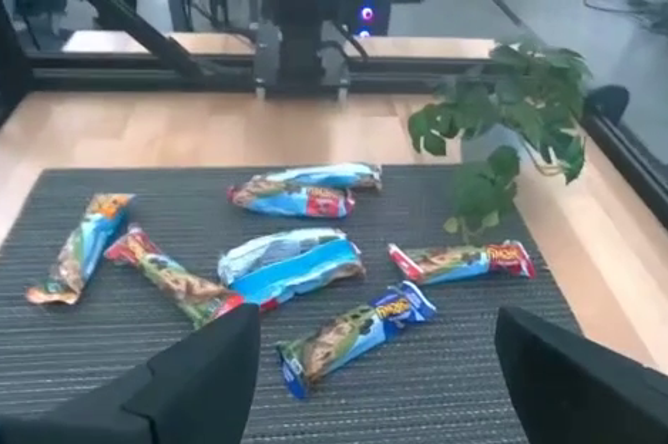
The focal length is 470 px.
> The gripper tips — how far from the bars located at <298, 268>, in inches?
10.5 in.
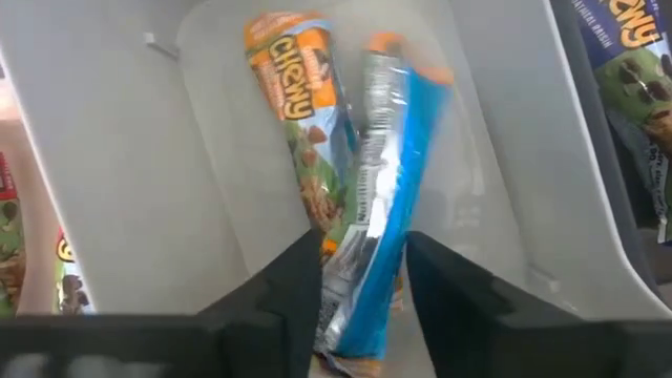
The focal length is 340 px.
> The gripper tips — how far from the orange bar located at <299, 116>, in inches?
2.2 in.
